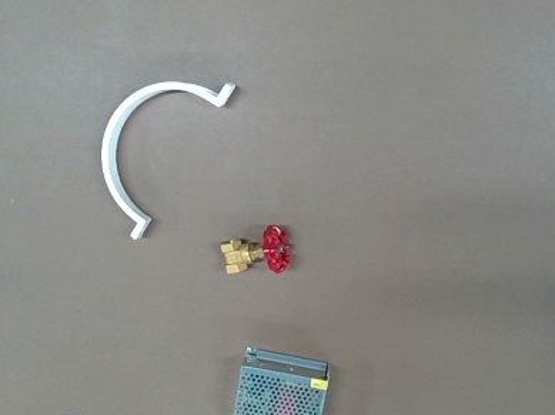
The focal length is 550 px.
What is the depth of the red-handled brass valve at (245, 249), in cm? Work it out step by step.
Real size ≈ 7.5 cm
Edges: (221, 249), (288, 249)
Apparent size = 288 - 221 = 67 px
Depth = focal length × real size / apparent size = 550 × 7.5 / 67 = 61.6 cm
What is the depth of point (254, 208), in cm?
62.0
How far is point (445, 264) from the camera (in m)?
0.619
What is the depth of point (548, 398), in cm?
64.2
